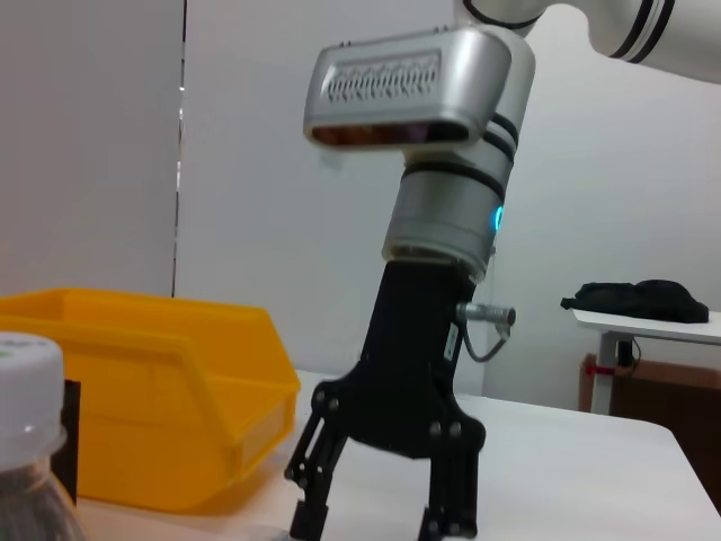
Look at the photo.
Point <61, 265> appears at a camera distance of 68.9 centimetres.
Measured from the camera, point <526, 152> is 276.3 centimetres away.
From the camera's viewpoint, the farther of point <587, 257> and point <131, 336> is point <587, 257>.
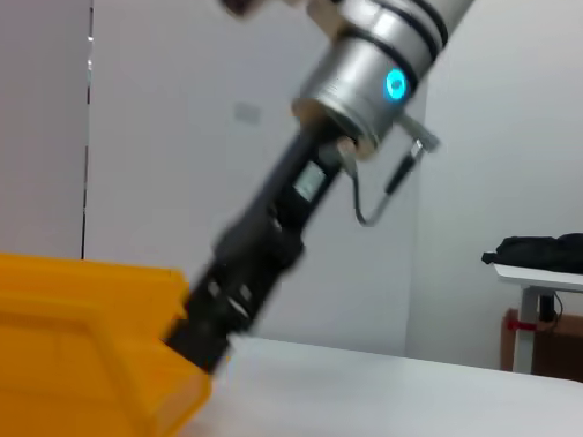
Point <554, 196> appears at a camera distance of 275.1 centimetres.
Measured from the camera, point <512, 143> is 275.4 centimetres away.
